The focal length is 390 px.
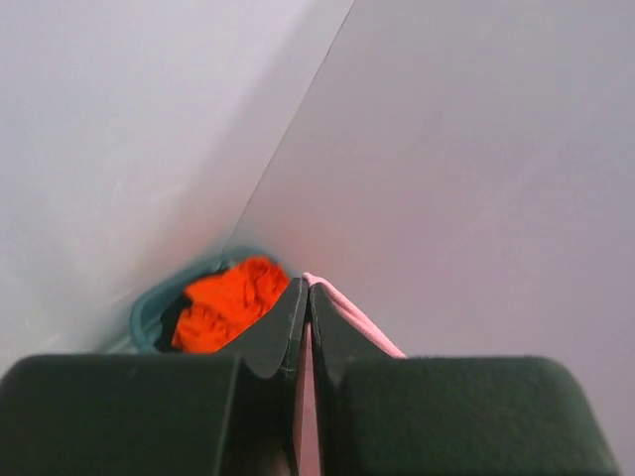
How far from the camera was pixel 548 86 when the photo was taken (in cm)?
57.3

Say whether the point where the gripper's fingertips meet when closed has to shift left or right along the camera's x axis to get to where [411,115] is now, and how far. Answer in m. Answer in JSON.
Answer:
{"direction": "right", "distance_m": 0.173}

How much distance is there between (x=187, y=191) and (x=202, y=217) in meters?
0.122

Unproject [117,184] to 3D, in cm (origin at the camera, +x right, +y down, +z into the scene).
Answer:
(-19.9, -5.9, 40.1)

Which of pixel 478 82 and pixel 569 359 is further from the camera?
pixel 569 359

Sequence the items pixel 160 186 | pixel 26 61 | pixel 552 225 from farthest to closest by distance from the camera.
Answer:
1. pixel 552 225
2. pixel 160 186
3. pixel 26 61

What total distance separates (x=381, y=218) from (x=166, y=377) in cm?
72.9

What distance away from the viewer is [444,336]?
781 millimetres

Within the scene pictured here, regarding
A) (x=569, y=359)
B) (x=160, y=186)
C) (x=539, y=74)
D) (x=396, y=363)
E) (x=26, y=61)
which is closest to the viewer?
(x=396, y=363)

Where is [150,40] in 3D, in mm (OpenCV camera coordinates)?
(-130, -164, 314)

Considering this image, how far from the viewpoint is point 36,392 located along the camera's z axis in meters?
0.031

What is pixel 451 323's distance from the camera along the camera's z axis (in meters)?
0.765

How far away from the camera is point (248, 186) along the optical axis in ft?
2.544

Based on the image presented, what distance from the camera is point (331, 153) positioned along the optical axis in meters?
0.733

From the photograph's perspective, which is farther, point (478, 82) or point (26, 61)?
point (478, 82)

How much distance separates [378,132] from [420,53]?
0.460ft

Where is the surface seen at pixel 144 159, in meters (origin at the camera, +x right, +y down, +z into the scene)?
(-0.176, -0.088, 0.412)

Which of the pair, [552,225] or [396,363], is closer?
[396,363]

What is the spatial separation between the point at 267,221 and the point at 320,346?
77.3 centimetres

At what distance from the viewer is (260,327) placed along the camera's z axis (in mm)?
94

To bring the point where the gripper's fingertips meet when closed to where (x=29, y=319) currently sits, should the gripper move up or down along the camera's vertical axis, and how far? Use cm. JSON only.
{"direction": "down", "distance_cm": 6.7}

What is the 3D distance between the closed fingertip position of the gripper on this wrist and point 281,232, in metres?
0.699

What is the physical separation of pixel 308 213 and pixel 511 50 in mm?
443

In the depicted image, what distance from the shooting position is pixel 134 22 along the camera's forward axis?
0.291 m

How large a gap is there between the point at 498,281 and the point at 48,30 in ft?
2.340

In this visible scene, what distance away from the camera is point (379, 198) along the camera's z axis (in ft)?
2.396

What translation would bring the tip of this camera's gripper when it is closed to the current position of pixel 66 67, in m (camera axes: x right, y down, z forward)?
(-0.168, -0.139, 0.119)
